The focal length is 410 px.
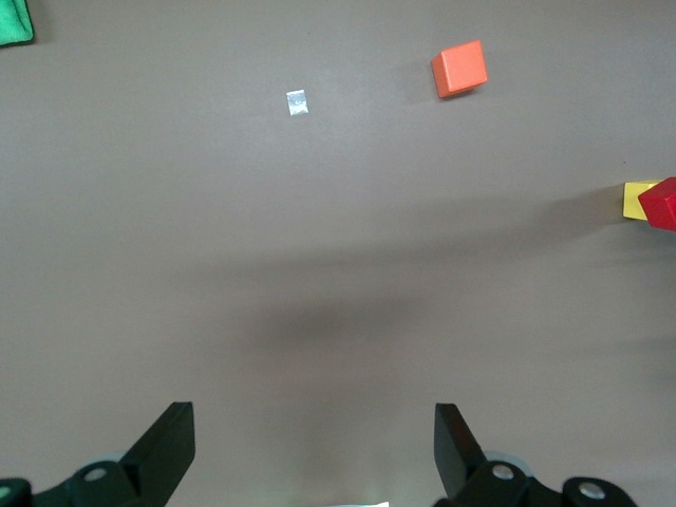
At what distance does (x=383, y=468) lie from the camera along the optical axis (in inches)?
26.19

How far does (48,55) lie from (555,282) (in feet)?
2.487

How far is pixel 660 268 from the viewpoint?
23.88 inches

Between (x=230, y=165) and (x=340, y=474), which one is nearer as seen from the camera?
(x=230, y=165)

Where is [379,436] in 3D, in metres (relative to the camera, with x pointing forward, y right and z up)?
(0.652, 0.061, -0.286)

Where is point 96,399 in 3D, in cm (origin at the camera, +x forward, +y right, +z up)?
(62.3, -37.6, -21.8)

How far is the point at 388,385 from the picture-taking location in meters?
0.633

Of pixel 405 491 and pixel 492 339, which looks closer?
pixel 492 339

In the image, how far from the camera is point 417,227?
1.909 feet

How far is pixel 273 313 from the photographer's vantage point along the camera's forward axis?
602mm

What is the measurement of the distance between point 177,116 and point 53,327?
361 mm

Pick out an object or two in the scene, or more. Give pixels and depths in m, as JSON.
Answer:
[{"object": "orange cube", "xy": [459, 68], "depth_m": 0.492}, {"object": "yellow block", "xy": [636, 200], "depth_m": 0.564}]

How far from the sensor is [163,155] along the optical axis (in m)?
0.550

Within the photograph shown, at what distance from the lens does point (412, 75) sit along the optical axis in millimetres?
538

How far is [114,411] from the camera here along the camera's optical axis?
2.060 ft

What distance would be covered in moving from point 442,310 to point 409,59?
35.1 centimetres

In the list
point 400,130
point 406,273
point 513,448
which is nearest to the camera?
point 400,130

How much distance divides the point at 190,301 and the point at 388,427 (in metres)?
0.363
